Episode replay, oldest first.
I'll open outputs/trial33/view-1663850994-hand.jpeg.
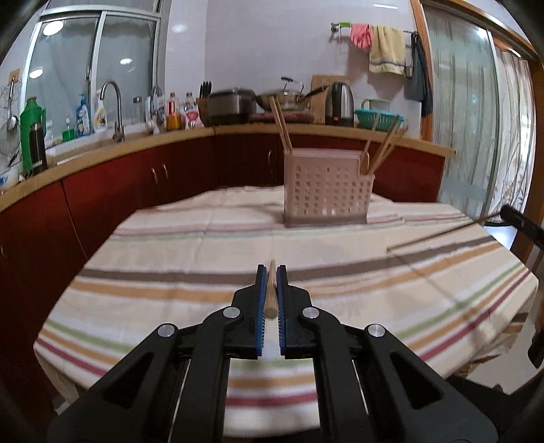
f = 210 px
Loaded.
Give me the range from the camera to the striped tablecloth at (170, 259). 318 mm
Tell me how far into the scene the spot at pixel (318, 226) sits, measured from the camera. 412 mm
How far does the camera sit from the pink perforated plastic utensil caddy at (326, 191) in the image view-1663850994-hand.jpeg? 384 mm
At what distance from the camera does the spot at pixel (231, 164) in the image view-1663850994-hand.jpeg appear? 1041 mm
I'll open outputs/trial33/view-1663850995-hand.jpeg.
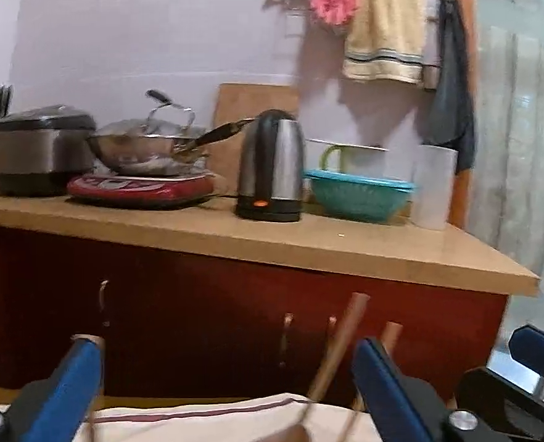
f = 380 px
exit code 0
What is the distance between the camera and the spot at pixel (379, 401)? 91 mm
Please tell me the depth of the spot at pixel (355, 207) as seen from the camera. 899 mm
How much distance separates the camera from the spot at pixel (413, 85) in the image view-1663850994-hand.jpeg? 818 mm
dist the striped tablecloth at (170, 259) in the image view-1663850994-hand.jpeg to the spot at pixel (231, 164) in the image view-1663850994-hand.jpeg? 805 mm
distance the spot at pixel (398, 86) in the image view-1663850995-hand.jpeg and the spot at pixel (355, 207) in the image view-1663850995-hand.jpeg 465 mm
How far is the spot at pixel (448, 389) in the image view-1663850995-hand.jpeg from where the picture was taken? 623 mm
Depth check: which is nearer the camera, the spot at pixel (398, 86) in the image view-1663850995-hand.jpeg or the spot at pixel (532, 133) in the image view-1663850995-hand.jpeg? the spot at pixel (398, 86) in the image view-1663850995-hand.jpeg
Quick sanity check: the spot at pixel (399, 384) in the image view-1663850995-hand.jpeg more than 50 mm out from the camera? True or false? true
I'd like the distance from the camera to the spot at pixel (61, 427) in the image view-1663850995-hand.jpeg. 74 mm
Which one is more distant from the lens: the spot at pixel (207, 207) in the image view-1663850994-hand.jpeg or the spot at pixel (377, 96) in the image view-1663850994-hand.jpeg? the spot at pixel (377, 96) in the image view-1663850994-hand.jpeg
